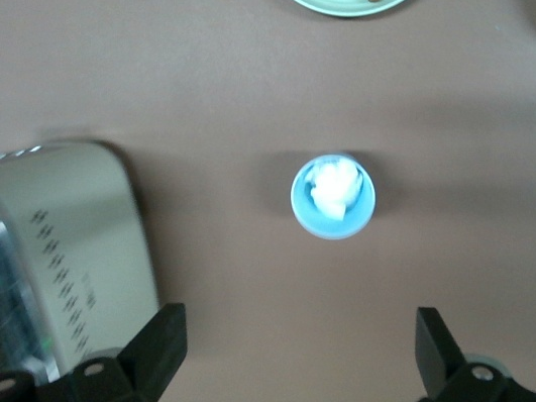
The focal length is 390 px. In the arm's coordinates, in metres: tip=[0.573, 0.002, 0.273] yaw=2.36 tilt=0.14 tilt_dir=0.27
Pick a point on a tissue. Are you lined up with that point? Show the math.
Tissue: pixel (335, 180)
Going straight down, the gripper lands at: (332, 192)
Error right in the picture ~ 0.004 m
Error up in the picture ~ 0.013 m
Picture right, in the arm's axes = (cos(yaw), sin(yaw)) = (cos(2.36), sin(2.36)) = (-0.710, 0.704)
Picture up, in the arm's axes = (-sin(yaw), cos(yaw)) = (-0.704, -0.710)
Move = error right * picture right + error up * picture up = 0.004 * (-0.710, 0.704) + 0.013 * (-0.704, -0.710) = (-0.012, -0.006) m
Target = tip + move = (0.573, 0.002) + (-0.012, -0.006) = (0.561, -0.004) m
Length of the move = sqrt((-0.012)**2 + (-0.006)**2) = 0.013 m
Lined up (within 0.02 m)? 0.013 < 0.02, so yes
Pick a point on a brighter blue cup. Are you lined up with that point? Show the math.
Brighter blue cup: pixel (324, 226)
Going straight down, the gripper lands at: (332, 192)
Error right in the picture ~ -0.006 m
Error up in the picture ~ -0.030 m
Picture right, in the arm's axes = (cos(yaw), sin(yaw)) = (cos(2.36), sin(2.36)) = (-0.710, 0.704)
Picture up, in the arm's axes = (-sin(yaw), cos(yaw)) = (-0.704, -0.710)
Move = error right * picture right + error up * picture up = -0.006 * (-0.710, 0.704) + (-0.030) * (-0.704, -0.710) = (0.025, 0.017) m
Target = tip + move = (0.573, 0.002) + (0.025, 0.017) = (0.598, 0.019) m
Length of the move = sqrt(0.025**2 + 0.017**2) = 0.030 m
Lined up (within 0.02 m)? 0.030 >= 0.02, so no
